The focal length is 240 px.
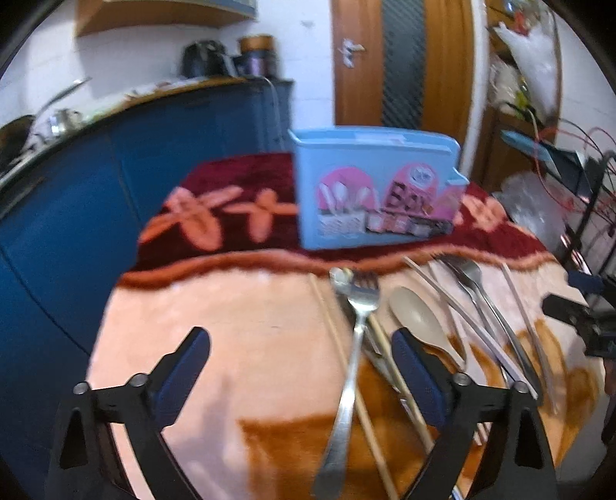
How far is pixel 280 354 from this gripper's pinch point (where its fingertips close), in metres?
0.037

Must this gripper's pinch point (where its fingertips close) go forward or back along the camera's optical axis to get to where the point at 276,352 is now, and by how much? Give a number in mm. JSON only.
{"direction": "forward", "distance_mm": 22}

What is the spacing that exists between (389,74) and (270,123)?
75.9 cm

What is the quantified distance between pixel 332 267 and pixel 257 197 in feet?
0.540

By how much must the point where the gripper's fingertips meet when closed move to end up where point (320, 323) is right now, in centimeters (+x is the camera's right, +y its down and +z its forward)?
(1.3, 0.9, 3.7)

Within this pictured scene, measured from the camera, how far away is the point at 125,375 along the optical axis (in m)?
0.131

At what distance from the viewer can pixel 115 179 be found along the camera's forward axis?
0.444 metres

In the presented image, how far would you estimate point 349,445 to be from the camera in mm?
105

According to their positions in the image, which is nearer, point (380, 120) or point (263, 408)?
point (263, 408)

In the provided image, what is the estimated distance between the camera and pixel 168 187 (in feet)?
2.095

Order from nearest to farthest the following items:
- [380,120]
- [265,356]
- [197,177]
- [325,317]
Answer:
[265,356]
[325,317]
[197,177]
[380,120]

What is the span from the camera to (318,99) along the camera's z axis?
1.246 metres

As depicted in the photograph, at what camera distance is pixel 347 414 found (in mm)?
117

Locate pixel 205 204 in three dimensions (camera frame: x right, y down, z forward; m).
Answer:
(-0.137, -0.082, 0.306)

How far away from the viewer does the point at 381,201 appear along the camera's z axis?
202mm

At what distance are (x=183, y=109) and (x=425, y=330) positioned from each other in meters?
0.839

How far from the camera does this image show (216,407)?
123 millimetres

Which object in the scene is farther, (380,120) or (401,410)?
(380,120)

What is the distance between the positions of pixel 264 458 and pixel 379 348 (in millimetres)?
102

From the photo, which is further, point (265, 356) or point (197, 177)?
point (197, 177)

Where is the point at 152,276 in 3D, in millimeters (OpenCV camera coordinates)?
(-154, 13, 209)

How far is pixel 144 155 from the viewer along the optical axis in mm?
507

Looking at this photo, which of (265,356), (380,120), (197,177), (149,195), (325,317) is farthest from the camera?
(380,120)

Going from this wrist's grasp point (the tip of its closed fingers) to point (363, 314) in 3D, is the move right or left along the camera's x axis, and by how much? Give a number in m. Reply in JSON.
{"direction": "right", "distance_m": 0.043}

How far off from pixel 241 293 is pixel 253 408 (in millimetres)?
94

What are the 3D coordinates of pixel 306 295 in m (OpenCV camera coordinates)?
(0.003, 0.026, 0.187)

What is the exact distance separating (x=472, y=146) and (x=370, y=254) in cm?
147.7
